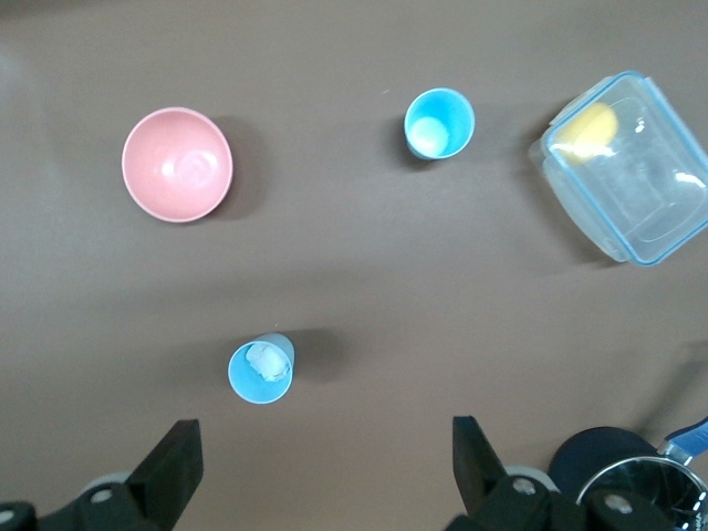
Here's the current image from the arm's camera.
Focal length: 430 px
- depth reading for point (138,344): 591 millimetres
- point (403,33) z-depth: 542 millimetres
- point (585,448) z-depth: 556 millimetres
